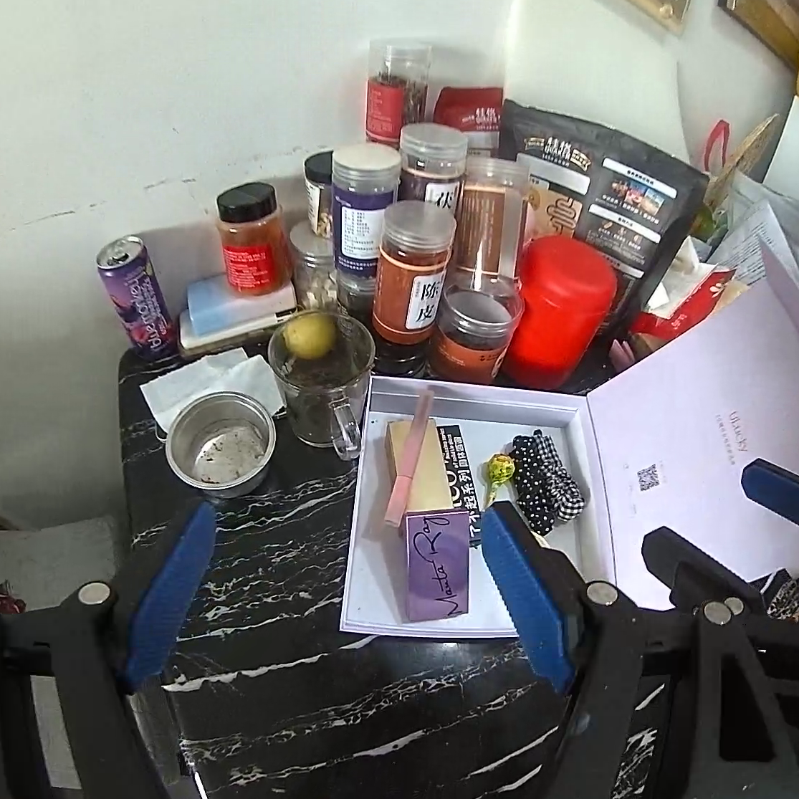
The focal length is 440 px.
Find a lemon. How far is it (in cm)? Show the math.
Pixel: (307, 334)
Edge pixels: (304, 313), (317, 359)
Size in the image = sqrt((317 - 304)**2 + (359 - 313)**2) = 48 px
Physical size ~ 4.9 cm
Depth = focal length * physical size / size in the image = 440 * 4.9 / 48 = 44.9 cm
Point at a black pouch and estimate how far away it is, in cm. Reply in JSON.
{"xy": [604, 189], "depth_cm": 37.4}
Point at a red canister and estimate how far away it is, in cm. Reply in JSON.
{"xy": [559, 312], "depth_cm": 37.9}
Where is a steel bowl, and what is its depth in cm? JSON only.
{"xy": [221, 445], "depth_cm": 42.5}
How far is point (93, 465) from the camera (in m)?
0.669
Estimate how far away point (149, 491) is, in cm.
39.5
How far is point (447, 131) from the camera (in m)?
0.332
